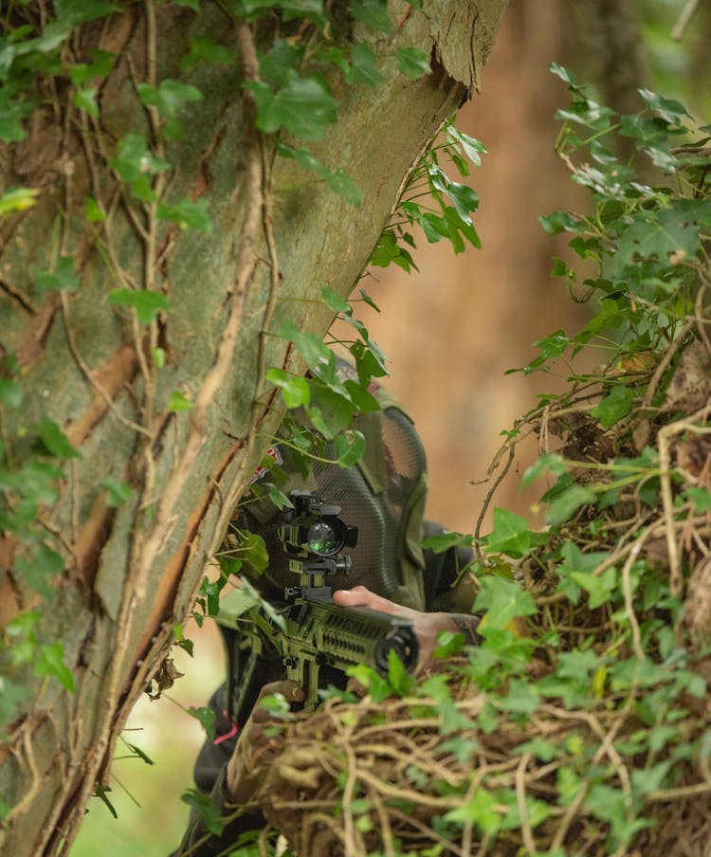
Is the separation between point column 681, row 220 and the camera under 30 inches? No.
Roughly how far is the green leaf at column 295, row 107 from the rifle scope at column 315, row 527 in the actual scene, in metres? 0.695 metres.
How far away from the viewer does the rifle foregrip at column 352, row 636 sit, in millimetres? 1959 millimetres.
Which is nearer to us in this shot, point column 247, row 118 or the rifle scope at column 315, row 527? Point column 247, row 118.
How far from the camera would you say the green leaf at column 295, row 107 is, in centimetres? 161.0 centimetres.
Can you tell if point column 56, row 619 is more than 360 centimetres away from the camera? No.
